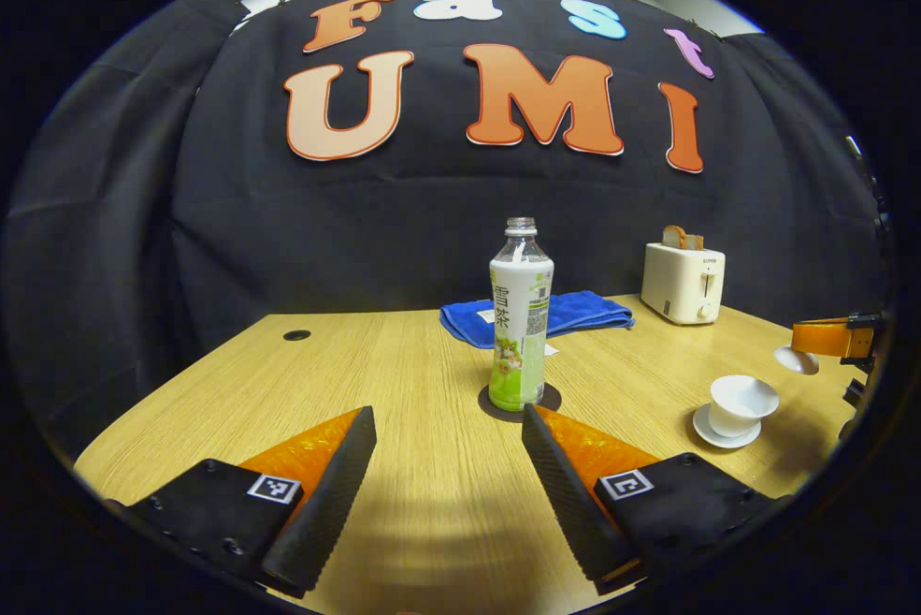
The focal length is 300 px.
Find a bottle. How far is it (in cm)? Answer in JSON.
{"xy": [521, 265], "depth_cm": 26.7}
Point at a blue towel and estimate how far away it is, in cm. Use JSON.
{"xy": [579, 309], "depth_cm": 58.3}
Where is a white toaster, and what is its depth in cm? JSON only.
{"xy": [683, 271], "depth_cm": 47.1}
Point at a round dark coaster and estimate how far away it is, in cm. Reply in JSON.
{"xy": [550, 401], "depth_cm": 32.5}
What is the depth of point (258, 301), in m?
0.712
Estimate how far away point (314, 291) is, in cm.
70.7
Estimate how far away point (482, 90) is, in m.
0.550
